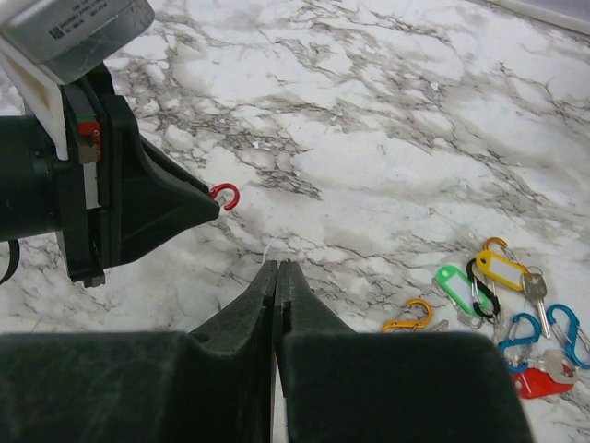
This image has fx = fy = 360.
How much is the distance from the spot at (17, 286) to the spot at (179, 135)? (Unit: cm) 20.8 cm
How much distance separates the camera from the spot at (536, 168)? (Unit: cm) 34.9 cm
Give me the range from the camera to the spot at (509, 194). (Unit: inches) 13.4 in
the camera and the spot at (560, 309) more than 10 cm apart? yes
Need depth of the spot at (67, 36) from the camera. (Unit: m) 0.112 m
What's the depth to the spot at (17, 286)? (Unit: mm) 329 mm
